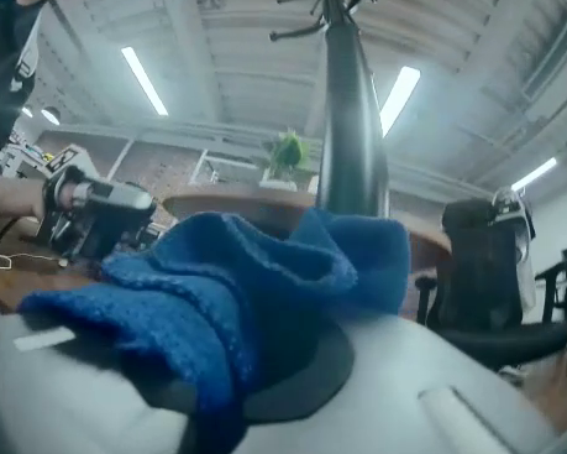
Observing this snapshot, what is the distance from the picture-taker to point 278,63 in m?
1.856

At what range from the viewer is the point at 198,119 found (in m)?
2.989

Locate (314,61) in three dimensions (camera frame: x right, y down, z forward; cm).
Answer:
(48.7, -198.6, 177.0)

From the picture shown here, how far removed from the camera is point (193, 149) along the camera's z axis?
307.7cm

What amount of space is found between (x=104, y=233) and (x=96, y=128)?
559.4cm

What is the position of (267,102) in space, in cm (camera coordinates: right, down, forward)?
(-18.7, -195.0, 251.8)

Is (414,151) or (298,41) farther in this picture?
(414,151)

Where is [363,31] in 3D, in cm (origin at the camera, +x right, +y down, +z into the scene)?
(100.2, -197.2, 130.4)

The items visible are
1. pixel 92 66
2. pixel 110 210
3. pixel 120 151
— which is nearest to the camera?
pixel 110 210

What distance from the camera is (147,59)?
166.4cm

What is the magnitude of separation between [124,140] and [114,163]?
2.209ft

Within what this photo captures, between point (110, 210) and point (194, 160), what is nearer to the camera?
point (110, 210)

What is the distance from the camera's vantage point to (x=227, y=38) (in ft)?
4.968

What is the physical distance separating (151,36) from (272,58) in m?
1.827

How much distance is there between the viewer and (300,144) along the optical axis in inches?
19.25

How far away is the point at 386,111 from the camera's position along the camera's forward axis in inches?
67.45

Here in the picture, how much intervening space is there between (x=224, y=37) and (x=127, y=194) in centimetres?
268.2

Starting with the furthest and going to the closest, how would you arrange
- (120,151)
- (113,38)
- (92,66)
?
(120,151) > (92,66) > (113,38)

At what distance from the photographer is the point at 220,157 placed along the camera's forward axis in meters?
3.126

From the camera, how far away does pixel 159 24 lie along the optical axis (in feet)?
3.794

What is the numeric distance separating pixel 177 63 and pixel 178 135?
60.67 inches

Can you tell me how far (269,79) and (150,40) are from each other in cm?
192.9
